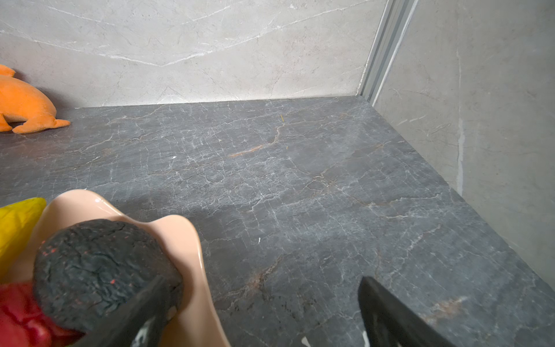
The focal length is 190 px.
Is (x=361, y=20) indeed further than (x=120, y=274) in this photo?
Yes

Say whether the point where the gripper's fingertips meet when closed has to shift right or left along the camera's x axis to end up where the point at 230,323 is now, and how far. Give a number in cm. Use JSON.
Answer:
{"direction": "left", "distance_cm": 3.0}

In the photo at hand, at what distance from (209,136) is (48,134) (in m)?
0.26

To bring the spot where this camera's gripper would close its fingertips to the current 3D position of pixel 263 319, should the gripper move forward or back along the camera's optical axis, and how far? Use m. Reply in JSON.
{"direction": "forward", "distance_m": 0.062}

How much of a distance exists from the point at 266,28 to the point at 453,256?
1.384ft

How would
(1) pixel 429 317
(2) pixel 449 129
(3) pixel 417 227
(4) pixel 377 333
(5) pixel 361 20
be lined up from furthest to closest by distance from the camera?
(5) pixel 361 20 → (2) pixel 449 129 → (3) pixel 417 227 → (1) pixel 429 317 → (4) pixel 377 333

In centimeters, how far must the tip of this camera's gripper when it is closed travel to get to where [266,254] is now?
10.1

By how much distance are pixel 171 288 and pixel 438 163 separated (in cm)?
42.1

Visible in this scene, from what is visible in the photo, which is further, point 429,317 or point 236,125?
point 236,125

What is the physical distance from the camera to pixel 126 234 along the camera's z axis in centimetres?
12.2

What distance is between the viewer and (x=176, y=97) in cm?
42.1

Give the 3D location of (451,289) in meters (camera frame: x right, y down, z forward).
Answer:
(0.166, 0.097, 0.175)

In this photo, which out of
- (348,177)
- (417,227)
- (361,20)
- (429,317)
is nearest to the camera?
(429,317)

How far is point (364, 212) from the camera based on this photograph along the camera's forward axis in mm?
228

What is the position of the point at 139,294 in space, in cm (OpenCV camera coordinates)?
(-5.2, 4.6, 7.9)

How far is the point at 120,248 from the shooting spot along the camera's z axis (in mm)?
110

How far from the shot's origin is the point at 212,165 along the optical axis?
27.6 cm

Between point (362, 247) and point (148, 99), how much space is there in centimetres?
46.7

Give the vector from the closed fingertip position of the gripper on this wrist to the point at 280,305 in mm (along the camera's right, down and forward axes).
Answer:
(10, 53, 69)

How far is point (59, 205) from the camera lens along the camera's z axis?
147 millimetres

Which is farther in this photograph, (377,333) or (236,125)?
(236,125)

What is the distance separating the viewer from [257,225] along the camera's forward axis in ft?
0.70

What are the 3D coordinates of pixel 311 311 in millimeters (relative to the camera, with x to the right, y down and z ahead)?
(37, 107, 161)

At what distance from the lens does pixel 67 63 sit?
1.184 feet

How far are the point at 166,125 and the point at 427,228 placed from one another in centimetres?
40.1

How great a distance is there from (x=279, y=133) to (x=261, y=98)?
15.2cm

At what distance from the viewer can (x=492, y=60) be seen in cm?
25.2
